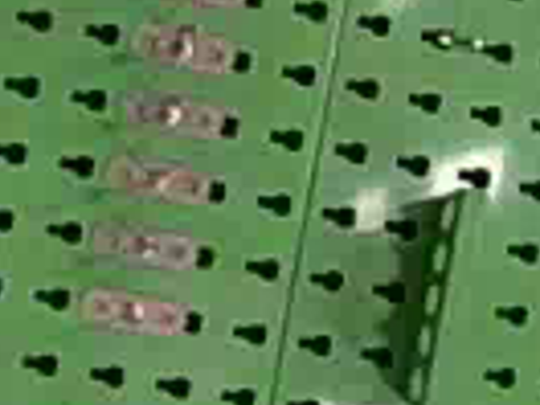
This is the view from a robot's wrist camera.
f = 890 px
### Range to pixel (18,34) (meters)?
About 0.685 m.

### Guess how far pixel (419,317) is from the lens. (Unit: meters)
About 0.668 m.

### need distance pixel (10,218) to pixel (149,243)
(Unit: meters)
About 0.113 m.

